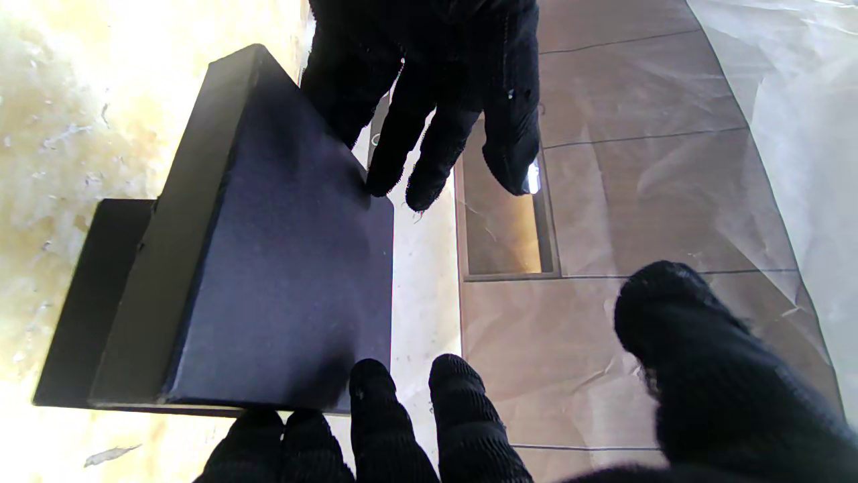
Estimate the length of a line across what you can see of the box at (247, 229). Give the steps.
True span ≈ 21.6 cm
Endpoints: (92, 225), (392, 234)
Span in the image = sqrt((392 - 92)^2 + (234 - 225)^2) = 300 px
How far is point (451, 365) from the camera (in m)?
0.132
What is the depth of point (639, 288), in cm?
8.0
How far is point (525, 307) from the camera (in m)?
0.558
